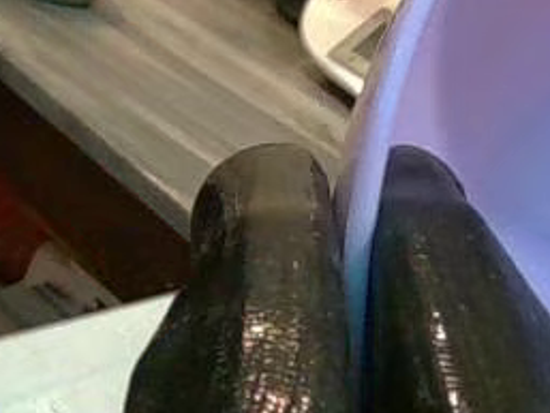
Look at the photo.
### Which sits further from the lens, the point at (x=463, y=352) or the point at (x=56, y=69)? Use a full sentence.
Between the point at (x=56, y=69) and the point at (x=463, y=352), the greater distance from the camera belongs to the point at (x=56, y=69).

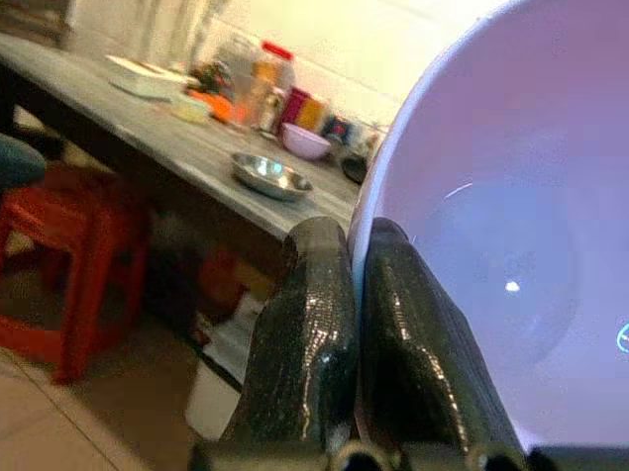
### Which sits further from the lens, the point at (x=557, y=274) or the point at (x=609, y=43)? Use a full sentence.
Between the point at (x=609, y=43) and the point at (x=557, y=274), the greater distance from the camera belongs to the point at (x=557, y=274).

